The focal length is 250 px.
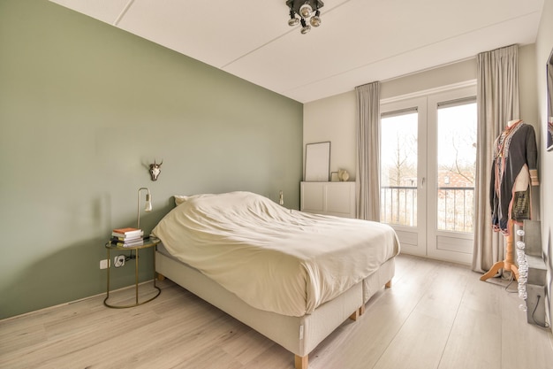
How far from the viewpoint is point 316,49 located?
297 cm

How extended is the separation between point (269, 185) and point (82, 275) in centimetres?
275

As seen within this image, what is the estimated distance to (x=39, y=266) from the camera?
85.8 inches

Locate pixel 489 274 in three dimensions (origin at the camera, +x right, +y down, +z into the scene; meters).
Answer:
(2.40, 1.01, 2.78)

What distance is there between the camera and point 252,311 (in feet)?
5.65

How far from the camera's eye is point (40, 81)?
7.18 feet

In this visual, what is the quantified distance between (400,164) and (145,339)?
390cm

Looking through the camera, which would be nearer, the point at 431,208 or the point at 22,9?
the point at 22,9

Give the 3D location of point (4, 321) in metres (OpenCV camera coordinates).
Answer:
(-2.19, 1.10, 1.99)

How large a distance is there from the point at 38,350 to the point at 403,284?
10.5ft

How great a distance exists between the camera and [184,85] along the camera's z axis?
3.16 meters

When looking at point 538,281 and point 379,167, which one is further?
point 379,167

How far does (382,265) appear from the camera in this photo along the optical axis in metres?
2.41

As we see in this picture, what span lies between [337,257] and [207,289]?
1171 millimetres

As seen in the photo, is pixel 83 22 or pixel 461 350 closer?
pixel 461 350

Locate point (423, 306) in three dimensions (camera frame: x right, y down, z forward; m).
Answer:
(1.34, 1.11, 2.24)

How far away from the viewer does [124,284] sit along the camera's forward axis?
2648 millimetres

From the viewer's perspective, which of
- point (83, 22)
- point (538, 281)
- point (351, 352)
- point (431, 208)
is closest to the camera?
point (351, 352)

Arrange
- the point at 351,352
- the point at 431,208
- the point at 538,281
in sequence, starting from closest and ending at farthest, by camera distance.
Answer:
the point at 351,352
the point at 538,281
the point at 431,208

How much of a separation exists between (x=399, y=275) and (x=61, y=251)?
358 cm

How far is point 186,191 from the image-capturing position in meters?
3.19

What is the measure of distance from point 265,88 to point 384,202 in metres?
2.78

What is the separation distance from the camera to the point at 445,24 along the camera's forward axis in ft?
8.14
